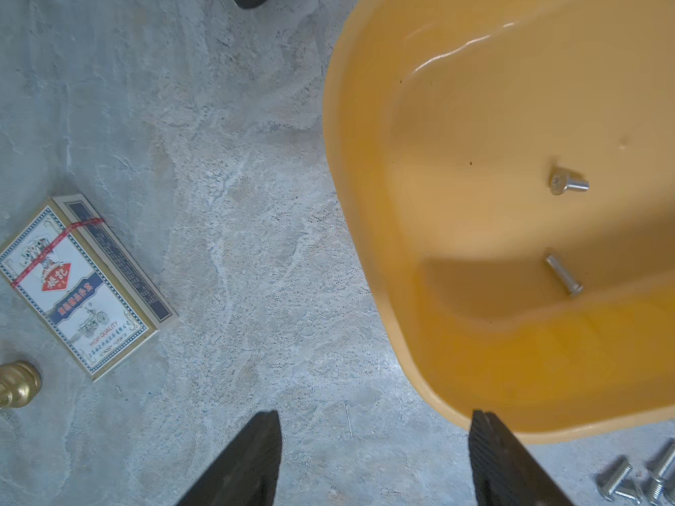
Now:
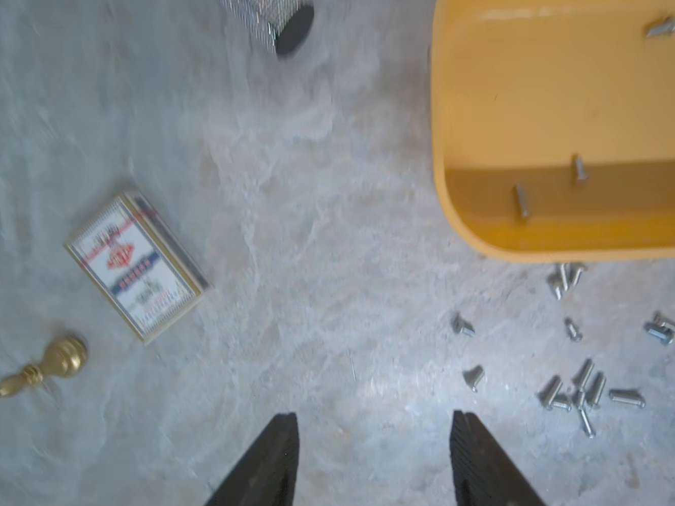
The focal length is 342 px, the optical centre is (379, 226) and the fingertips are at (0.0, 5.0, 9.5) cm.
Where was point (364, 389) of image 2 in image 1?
[363, 448]
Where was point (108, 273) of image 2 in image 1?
[44, 297]
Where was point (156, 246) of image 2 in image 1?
[98, 268]
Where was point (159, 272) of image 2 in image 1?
[103, 299]
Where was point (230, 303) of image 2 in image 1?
[197, 335]
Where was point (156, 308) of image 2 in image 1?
[103, 342]
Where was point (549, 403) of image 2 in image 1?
[609, 491]
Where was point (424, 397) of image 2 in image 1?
[440, 464]
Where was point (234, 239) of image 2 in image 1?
[198, 256]
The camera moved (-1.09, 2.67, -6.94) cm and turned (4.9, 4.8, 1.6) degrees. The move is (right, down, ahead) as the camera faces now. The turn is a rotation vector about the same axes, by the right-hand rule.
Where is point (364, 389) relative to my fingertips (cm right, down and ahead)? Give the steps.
Match in image 1: (363, 448)
Lens distortion: small
With the camera's turn undone = (363, 448) rotated by (-4.9, -4.8, -1.6) degrees = (339, 495)
Parallax in y = 495 - 389 = 106 px
Pixels from centre = 495 - 226 = 269 px
Depth = (focal length * move down - pixels from centre * move ahead) / parallax = (342 * 2.67 - 269 * (-6.94)) / 106 = (913.14 - (-1866.86)) / 106 = 2780 / 106 = 26.2 cm
Right of the camera: about -1.2 cm
Down from the camera: about 11.7 cm
Offset = (right, down, depth) - fingertips = (-1.2, 11.7, 26.2) - (0.0, 5.0, 9.5) = (-1.2, 6.7, 16.7) cm
Between the fingers? no
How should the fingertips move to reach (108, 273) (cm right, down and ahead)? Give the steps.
Match in image 1: (44, 297)
Lens distortion: small
With the camera's turn undone = (44, 297) rotated by (-4.9, -4.8, -1.6) degrees = (-24, 347)
Parallax in x = -24 - 108 = -132 px
Pixels from centre = -24 - 379 = -403 px
Depth = (focal length * move right - pixels from centre * move ahead) / parallax = (342 * (-1.09) - (-403) * (-6.94)) / (-132) = (-372.78 - 2796.82) / (-132) = -3169.6 / (-132) = 24.0 cm
Right of the camera: about -19.0 cm
Down from the camera: about 3.1 cm
Offset = (right, down, depth) - fingertips = (-19.0, 3.1, 24.0) - (0.0, 5.0, 9.5) = (-19.0, -1.9, 14.5) cm
Between the fingers? no
